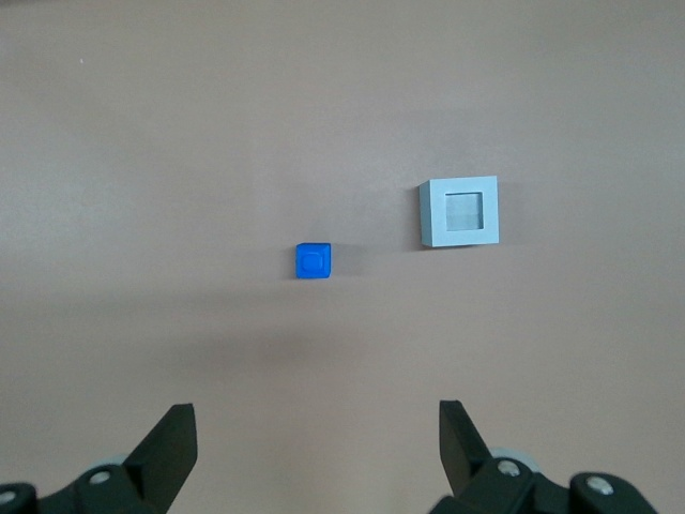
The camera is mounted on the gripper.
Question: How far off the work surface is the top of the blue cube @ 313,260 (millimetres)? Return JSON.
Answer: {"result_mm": 76}

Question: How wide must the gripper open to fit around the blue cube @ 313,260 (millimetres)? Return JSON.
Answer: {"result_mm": 48}

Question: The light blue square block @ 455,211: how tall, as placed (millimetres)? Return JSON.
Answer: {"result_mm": 73}

